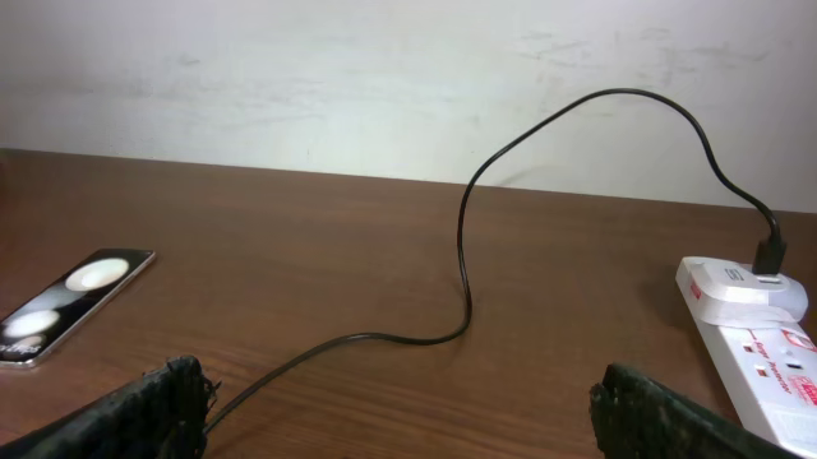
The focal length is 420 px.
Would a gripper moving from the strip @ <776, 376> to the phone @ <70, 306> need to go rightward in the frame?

No

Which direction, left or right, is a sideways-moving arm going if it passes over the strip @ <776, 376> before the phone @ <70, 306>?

Left

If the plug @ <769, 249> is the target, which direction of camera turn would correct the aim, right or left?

Right

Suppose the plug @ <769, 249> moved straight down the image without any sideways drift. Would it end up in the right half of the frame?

Yes

